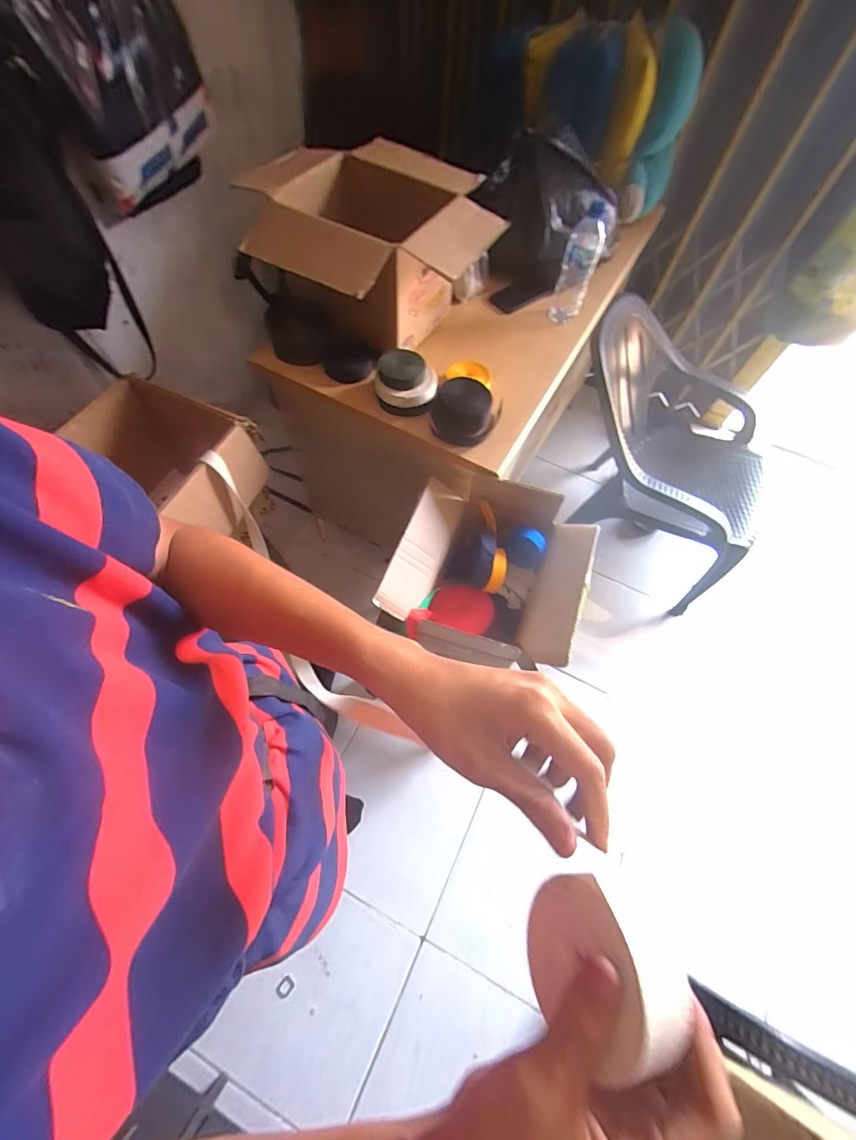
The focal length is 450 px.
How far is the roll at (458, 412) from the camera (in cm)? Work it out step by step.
Edge pixels: (462, 376), (462, 448)
Actual span ≈ 13.8 cm
Apparent span = 448 - 376 = 72 px
Distance = focal length * actual span / apparent span = 450 * 13.8 / 72 = 86.2 cm
